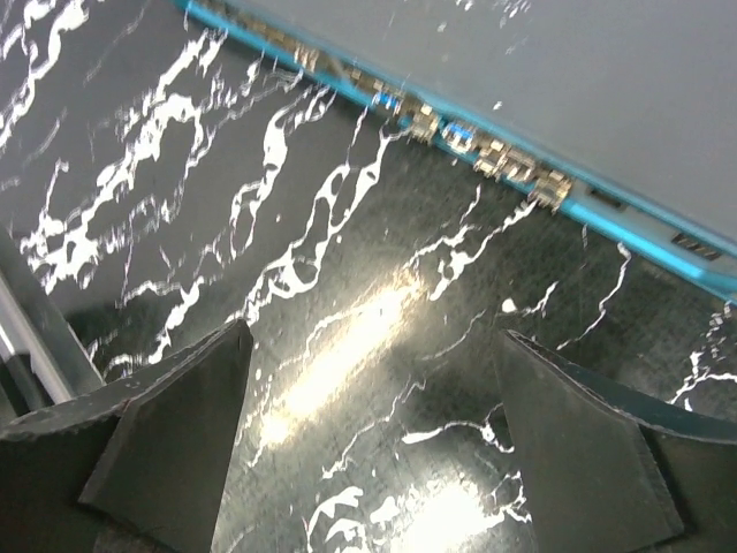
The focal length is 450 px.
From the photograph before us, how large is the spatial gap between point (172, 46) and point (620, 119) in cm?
27.9

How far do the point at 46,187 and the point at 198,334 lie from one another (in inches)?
6.79

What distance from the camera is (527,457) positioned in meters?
0.115

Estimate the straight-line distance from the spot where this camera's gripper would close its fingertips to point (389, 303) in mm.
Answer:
76

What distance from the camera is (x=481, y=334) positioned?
0.682ft

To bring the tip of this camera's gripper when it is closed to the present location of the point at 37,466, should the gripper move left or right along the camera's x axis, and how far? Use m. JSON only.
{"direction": "left", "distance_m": 0.041}

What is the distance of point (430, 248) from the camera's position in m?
0.222

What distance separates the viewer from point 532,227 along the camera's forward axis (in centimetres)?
20.8

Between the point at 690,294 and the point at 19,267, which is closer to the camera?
the point at 690,294

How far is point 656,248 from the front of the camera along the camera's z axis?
184 millimetres

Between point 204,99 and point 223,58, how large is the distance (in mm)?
29

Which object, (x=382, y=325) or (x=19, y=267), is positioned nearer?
(x=382, y=325)

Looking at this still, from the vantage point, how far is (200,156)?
0.275 metres

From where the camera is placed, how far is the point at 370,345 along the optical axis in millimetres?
223

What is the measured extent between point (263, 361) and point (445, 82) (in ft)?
0.532

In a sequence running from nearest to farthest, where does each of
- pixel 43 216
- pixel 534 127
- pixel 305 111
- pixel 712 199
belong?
pixel 712 199, pixel 534 127, pixel 305 111, pixel 43 216

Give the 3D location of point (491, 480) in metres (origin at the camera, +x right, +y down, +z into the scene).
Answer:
(0.052, 0.087, 0.197)

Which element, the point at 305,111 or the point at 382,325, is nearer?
the point at 382,325

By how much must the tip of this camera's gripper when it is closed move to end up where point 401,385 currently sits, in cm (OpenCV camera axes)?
(1.5, 3.0, 6.6)

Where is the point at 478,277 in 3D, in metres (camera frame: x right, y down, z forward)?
(0.050, -0.002, 0.212)

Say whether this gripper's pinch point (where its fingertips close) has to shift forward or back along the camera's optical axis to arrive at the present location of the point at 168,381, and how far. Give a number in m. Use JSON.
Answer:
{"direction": "back", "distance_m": 0.053}

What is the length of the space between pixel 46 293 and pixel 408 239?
9.76 inches

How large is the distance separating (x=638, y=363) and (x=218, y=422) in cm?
16.6

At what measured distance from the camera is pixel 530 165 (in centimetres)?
17.4

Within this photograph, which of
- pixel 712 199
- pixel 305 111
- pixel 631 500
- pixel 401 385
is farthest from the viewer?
pixel 305 111

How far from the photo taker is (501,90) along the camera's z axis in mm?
179

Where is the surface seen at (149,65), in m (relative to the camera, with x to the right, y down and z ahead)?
(-0.151, -0.146, 0.302)
